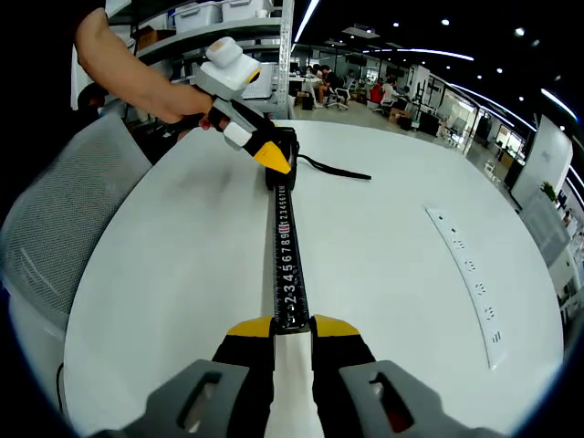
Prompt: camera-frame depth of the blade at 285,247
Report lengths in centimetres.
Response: 16.5 centimetres

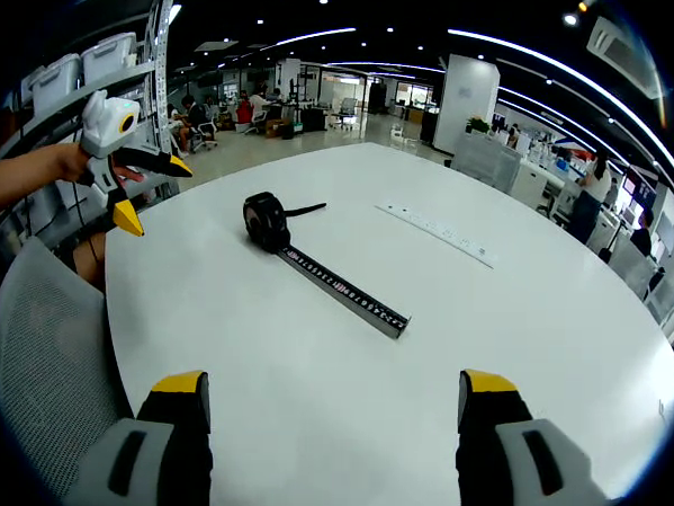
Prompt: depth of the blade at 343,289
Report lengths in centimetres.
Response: 31.9 centimetres

